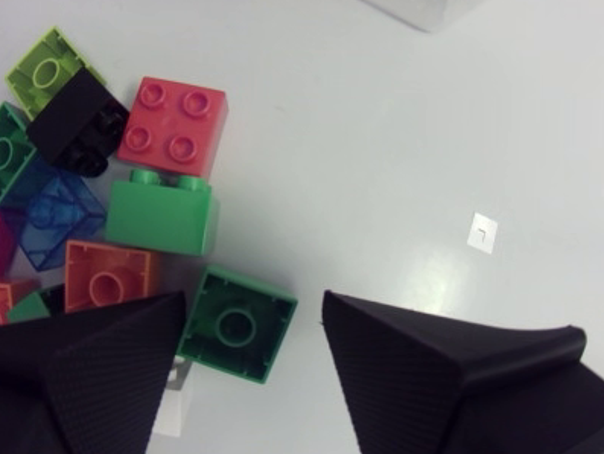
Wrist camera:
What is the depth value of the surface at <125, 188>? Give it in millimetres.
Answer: 93 mm.
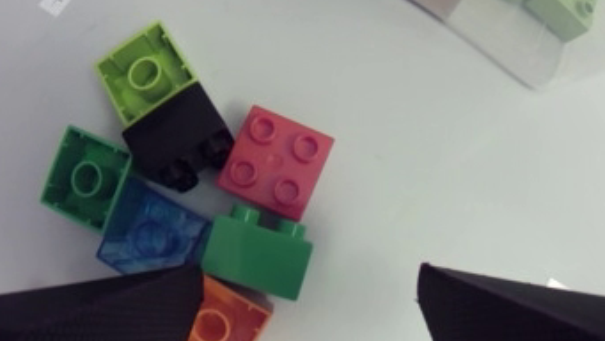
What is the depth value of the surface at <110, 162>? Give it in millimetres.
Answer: 138 mm.
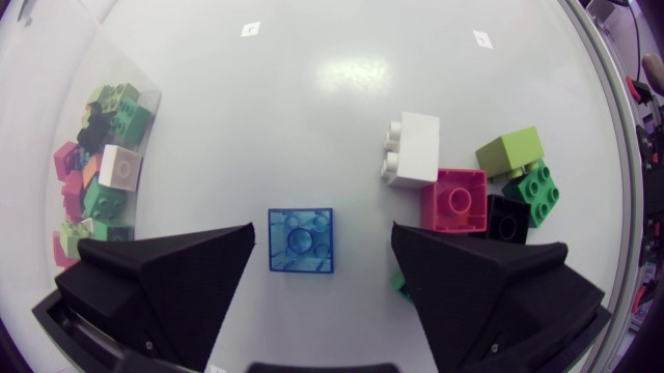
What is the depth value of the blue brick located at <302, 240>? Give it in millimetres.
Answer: 109 mm.
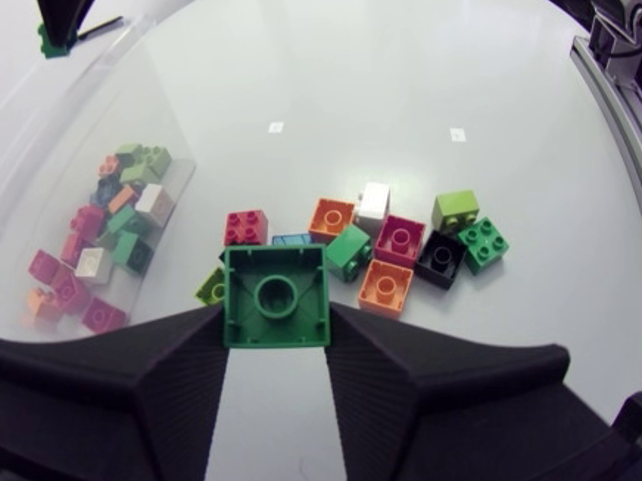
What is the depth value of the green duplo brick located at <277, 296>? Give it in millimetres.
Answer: 109 mm.
